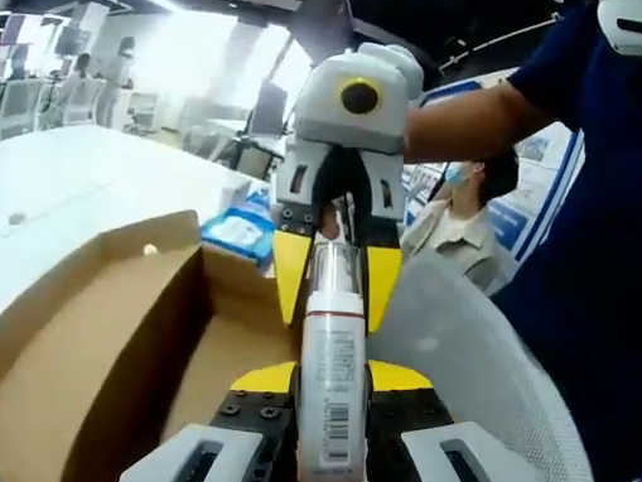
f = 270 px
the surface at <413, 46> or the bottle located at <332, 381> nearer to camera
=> The bottle located at <332, 381> is nearer.
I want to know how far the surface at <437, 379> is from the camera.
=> Its depth is about 263 millimeters.
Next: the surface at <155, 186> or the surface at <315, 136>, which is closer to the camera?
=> The surface at <315, 136>, I think.
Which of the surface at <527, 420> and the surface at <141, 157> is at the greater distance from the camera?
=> The surface at <141, 157>.
